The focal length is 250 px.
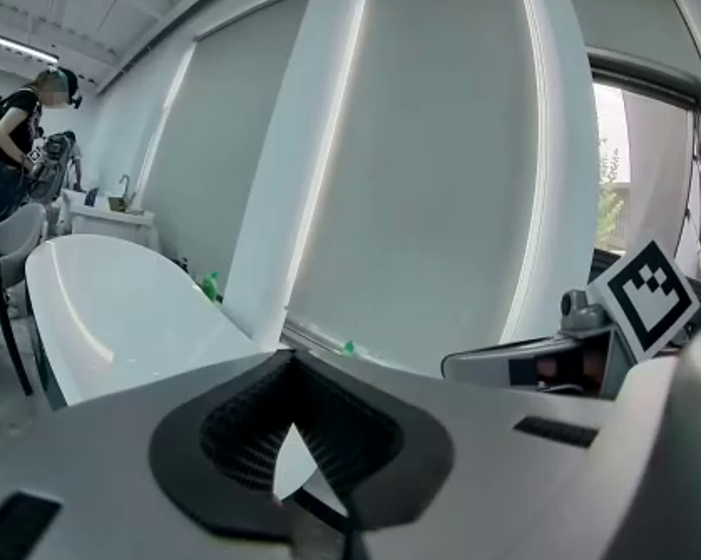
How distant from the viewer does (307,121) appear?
32.03 inches

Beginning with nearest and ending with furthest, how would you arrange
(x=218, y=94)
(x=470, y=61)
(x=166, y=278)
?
(x=470, y=61) → (x=166, y=278) → (x=218, y=94)

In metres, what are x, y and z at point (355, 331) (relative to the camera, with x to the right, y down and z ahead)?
(0.021, 0.191, 0.956)

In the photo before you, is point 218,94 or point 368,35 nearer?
point 368,35

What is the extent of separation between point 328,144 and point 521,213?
754mm

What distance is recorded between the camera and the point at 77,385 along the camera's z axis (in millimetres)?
624

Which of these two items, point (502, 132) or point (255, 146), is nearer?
point (502, 132)

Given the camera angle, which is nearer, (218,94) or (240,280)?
(240,280)

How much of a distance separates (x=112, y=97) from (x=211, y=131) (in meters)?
2.915

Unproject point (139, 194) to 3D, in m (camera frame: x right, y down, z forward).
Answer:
(-1.746, -0.663, 1.549)

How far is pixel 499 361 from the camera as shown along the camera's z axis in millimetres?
173

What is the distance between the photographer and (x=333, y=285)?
979 mm

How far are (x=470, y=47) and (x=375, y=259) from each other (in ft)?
3.082

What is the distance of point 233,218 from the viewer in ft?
3.800

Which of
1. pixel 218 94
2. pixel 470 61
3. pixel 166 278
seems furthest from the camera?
pixel 218 94

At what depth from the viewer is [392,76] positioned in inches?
33.54

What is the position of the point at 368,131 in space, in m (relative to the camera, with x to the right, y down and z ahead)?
(0.096, -0.583, 0.905)

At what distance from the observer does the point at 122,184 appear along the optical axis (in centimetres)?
123.1

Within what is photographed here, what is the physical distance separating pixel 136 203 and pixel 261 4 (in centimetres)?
191.4

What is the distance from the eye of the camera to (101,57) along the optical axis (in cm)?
149.3

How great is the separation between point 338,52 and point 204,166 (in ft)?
3.345

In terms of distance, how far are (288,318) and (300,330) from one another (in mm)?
74

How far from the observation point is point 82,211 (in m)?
0.813
